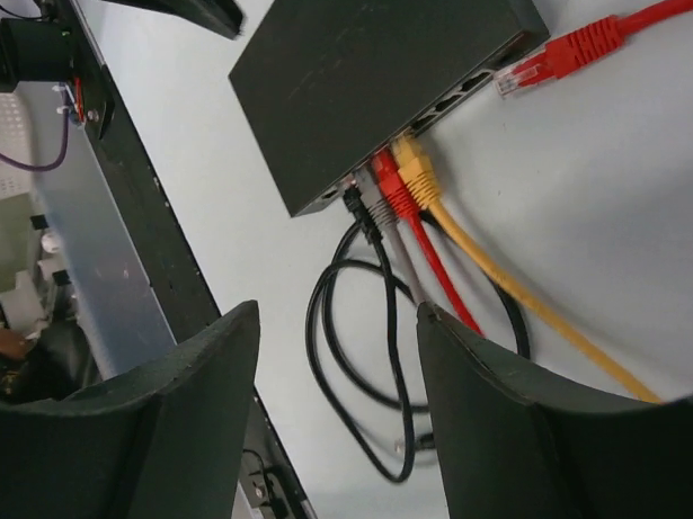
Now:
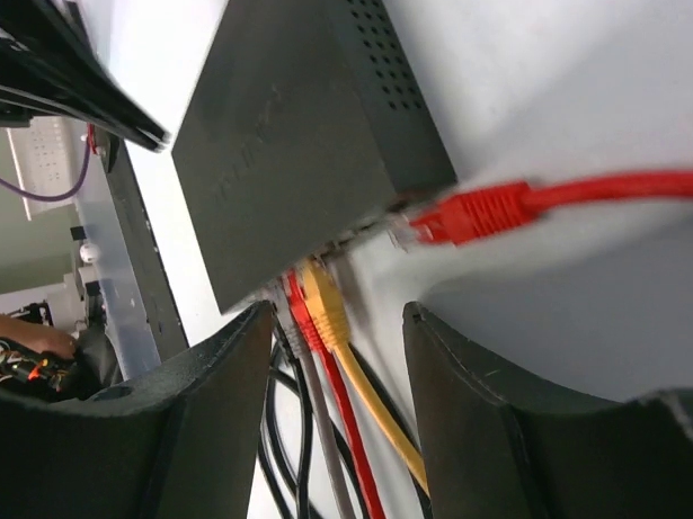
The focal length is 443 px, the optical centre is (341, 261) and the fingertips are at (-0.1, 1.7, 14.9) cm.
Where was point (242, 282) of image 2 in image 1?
[325, 171]
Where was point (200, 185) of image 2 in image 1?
[271, 97]
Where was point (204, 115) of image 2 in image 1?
[283, 27]
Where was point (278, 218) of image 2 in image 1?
[380, 95]
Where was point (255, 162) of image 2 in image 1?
[353, 51]
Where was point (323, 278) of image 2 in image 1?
[416, 146]
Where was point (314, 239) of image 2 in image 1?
[423, 101]
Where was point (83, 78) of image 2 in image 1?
out of view
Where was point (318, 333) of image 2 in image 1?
[411, 196]
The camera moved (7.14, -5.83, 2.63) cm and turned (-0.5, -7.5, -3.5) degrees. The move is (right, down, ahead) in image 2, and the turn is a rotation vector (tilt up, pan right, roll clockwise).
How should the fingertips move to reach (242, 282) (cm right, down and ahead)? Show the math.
Same point in image 1: (325, 171)
Lens distortion: small
Without the rotation = (325, 171) rotated by (0.5, 7.5, 3.5) degrees = (389, 167)
Shift in x = 389 - 242 = 147 px
Pixels from centre = 389 - 341 = 48 px
Depth = (focal length * move right - pixels from centre * move ahead) / shift = (443 * 7.14 - 48 * 2.63) / 147 = (3163.02 - 126.24) / 147 = 3036.78 / 147 = 20.7 cm
Right of the camera = (x - centre x) * depth / focal length = (242 - 341) * 20.7 / 443 = -4.6 cm
Down from the camera = (y - centre y) * depth / focal length = (282 - 261) * 20.7 / 443 = 1.0 cm
From the fingertips = (right, down, depth) - fingertips = (-4.6, 1.0, 20.7) - (-0.1, 1.7, 14.9) = (-4.5, -0.7, 5.8) cm
If I closed now, would that point be between the fingertips? no
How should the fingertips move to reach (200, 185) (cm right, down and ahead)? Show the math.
Same point in image 1: (271, 97)
Lens distortion: small
Without the rotation = (271, 97) rotated by (0.5, 7.5, 3.5) degrees = (340, 92)
Shift in x = 340 - 200 = 140 px
Pixels from centre = 340 - 341 = -1 px
Depth = (focal length * move right - pixels from centre * move ahead) / shift = (443 * 7.14 - (-1) * 2.63) / 140 = (3163.02 - (-2.63)) / 140 = 3165.65 / 140 = 22.6 cm
Right of the camera = (x - centre x) * depth / focal length = (200 - 341) * 22.6 / 443 = -7.2 cm
Down from the camera = (y - centre y) * depth / focal length = (185 - 261) * 22.6 / 443 = -3.9 cm
From the fingertips = (right, down, depth) - fingertips = (-7.2, -3.9, 22.6) - (-0.1, 1.7, 14.9) = (-7.1, -5.6, 7.7) cm
If I closed now, would that point be between the fingertips? no
